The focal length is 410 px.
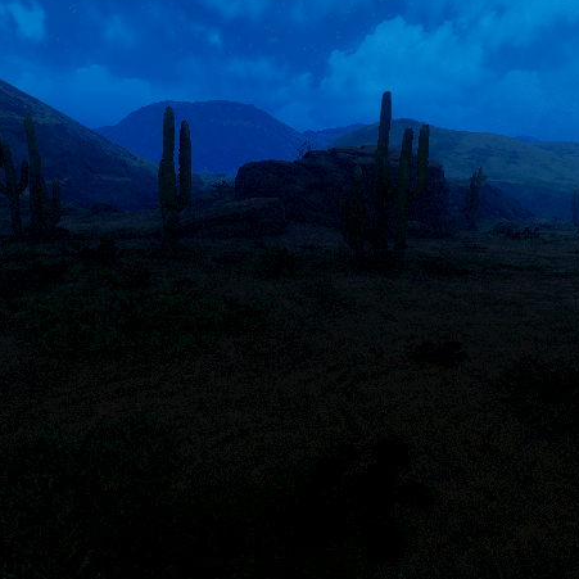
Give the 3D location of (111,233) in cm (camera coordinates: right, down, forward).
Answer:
(-667, -208, 1536)

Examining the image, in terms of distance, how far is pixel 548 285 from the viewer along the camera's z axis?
311 inches

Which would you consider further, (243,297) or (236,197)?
(236,197)

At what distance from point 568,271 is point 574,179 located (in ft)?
223

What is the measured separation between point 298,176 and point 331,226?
4605mm

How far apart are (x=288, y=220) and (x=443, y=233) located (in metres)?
7.31

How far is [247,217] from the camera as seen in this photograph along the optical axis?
55.7 feet

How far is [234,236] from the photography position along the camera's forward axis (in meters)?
16.3

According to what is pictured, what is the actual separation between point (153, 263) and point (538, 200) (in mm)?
61024

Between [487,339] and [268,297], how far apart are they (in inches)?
128

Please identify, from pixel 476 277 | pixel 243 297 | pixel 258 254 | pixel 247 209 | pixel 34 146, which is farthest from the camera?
pixel 247 209

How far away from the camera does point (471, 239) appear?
17.7 m

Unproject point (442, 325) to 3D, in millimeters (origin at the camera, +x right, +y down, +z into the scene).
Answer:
(1881, 452, 5081)

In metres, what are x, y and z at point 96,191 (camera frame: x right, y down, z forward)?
(-19.71, -9.88, 42.29)

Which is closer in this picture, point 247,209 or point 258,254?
point 258,254

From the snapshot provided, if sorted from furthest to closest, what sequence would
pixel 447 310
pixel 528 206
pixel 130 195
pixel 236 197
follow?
pixel 528 206 > pixel 130 195 > pixel 236 197 > pixel 447 310

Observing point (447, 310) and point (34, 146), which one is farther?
point (34, 146)

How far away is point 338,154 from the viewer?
2473cm

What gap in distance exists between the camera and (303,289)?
7126 millimetres

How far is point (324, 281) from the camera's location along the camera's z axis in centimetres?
802

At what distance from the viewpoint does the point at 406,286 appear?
752 cm

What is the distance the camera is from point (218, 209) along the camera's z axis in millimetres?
19167

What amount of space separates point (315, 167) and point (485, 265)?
1517 centimetres
